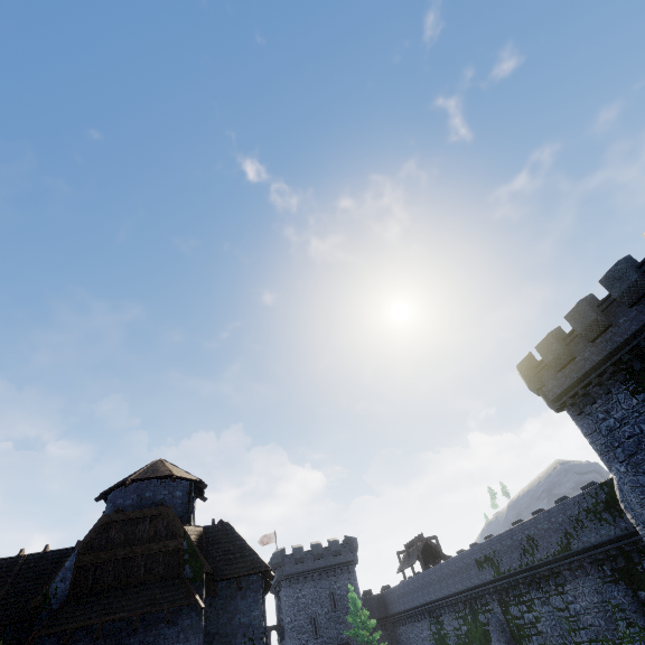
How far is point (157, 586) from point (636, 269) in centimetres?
2560

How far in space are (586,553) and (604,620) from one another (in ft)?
12.1

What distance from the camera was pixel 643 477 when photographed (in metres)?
16.3

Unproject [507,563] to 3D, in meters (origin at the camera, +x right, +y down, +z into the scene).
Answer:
(14.35, 18.69, 27.58)

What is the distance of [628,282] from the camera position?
16.0 metres

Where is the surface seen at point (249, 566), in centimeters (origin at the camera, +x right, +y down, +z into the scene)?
(-395, 1315, 1941)

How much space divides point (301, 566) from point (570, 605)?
33.4m

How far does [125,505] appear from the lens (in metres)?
20.9

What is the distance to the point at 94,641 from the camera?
47.5ft

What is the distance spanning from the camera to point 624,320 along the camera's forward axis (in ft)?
54.7

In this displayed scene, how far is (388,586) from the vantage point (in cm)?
5363

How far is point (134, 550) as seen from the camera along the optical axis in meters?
16.7

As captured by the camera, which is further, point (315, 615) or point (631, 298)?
point (315, 615)

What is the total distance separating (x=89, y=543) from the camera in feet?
54.4

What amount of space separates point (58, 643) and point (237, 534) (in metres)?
8.90

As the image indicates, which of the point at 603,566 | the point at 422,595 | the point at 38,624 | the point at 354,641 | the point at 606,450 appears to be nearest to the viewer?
the point at 38,624

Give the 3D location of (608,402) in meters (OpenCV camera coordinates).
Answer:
(14.38, 4.03, 17.82)

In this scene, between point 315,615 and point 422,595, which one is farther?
point 315,615

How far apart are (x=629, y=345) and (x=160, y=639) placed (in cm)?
2421

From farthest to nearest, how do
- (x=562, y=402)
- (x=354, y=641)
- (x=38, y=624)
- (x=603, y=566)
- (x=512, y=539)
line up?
(x=354, y=641) → (x=512, y=539) → (x=603, y=566) → (x=562, y=402) → (x=38, y=624)

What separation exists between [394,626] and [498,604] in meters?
24.2

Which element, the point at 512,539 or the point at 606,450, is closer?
the point at 606,450

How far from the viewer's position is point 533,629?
25935 mm
